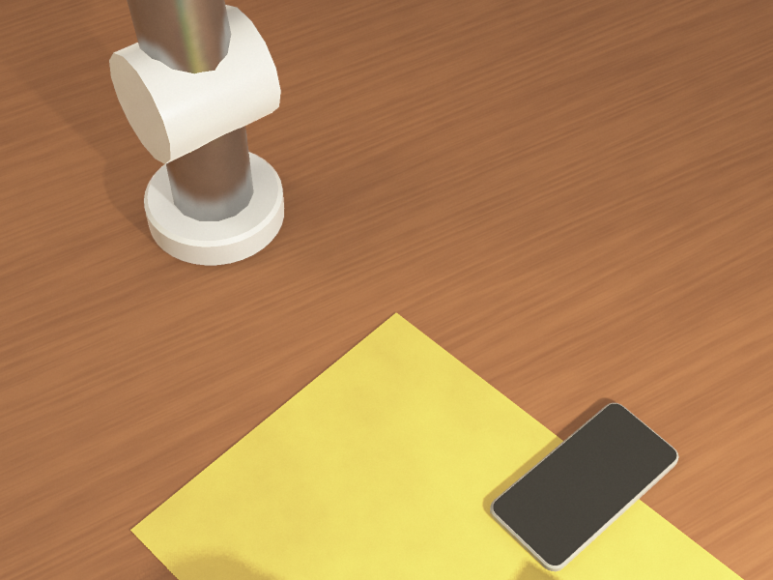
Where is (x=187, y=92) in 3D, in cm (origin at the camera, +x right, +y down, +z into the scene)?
(-16.6, -16.5, 93.2)

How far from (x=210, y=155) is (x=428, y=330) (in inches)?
10.01

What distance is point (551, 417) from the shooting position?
0.976m

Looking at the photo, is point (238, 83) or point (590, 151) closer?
point (238, 83)

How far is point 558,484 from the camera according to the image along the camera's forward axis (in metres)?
0.923

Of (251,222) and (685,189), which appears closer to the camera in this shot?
(251,222)

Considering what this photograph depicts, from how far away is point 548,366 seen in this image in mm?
1009

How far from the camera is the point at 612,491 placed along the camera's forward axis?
3.017ft

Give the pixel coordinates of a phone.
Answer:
[583,485]

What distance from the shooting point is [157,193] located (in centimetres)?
109.1

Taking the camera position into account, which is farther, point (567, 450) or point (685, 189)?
point (685, 189)

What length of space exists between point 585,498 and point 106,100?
679 mm

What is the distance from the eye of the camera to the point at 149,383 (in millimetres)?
995

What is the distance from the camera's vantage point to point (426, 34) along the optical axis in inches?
51.28

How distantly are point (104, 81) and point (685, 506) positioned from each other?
0.766 meters

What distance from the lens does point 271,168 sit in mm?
1114

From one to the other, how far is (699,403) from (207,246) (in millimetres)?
471

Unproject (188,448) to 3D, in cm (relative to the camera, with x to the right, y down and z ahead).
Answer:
(-16.8, 13.5, 95.3)
